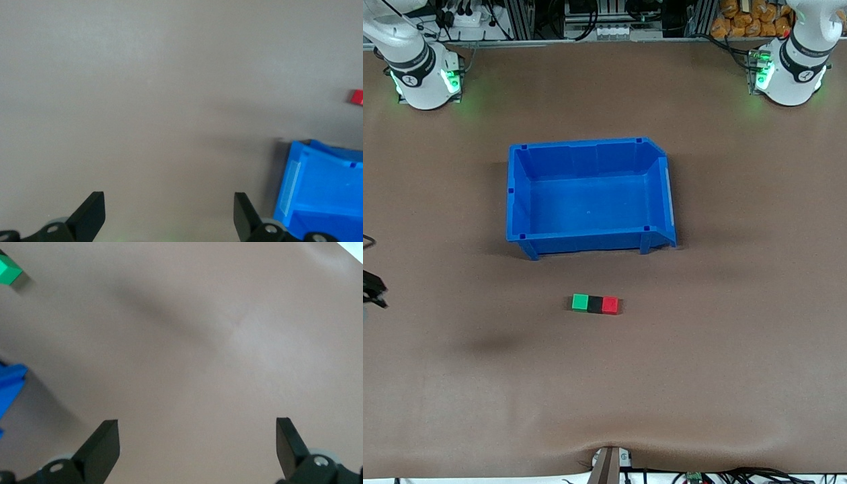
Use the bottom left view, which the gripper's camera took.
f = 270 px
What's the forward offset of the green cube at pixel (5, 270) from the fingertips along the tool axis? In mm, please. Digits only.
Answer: 280
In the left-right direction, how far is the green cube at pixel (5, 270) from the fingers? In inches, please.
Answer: 12.8 left
